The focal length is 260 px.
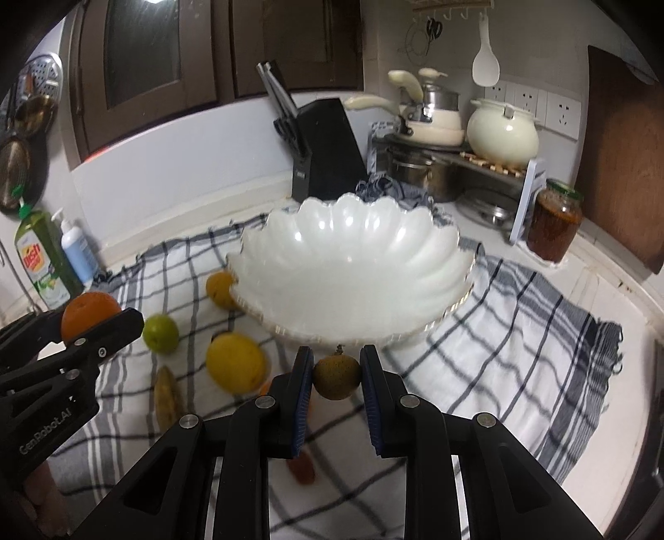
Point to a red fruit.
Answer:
[301,467]

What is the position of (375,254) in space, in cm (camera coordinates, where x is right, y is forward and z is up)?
(5.9, 37.6, 4.6)

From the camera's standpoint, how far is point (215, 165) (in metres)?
0.471

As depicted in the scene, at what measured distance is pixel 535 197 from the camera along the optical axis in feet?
1.132

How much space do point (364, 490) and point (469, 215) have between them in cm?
54.2

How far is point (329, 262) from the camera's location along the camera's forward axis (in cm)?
36.6

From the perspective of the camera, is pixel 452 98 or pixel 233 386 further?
pixel 452 98

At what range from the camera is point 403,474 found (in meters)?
0.160

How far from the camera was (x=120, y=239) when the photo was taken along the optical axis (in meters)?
0.419

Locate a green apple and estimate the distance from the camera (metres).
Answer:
(161, 333), 0.236 metres

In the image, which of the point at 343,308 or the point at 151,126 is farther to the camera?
the point at 151,126

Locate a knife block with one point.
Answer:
(322, 156)

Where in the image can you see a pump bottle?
(77, 254)

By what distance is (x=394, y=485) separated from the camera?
15.3 centimetres

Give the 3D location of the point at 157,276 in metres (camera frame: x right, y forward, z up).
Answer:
(-0.317, 0.375, 0.017)

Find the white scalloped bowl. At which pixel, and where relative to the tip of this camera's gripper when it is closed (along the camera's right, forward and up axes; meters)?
(353, 274), offset (0.022, 0.215, 0.051)

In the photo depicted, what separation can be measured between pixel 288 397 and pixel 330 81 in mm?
735

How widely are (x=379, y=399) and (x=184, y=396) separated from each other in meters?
0.234

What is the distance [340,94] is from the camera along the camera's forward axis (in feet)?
1.706

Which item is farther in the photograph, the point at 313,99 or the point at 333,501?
the point at 313,99

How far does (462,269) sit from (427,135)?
358 millimetres

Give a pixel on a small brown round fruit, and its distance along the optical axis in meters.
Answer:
(336, 374), 0.104 meters

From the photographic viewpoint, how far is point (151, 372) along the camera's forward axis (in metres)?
0.232
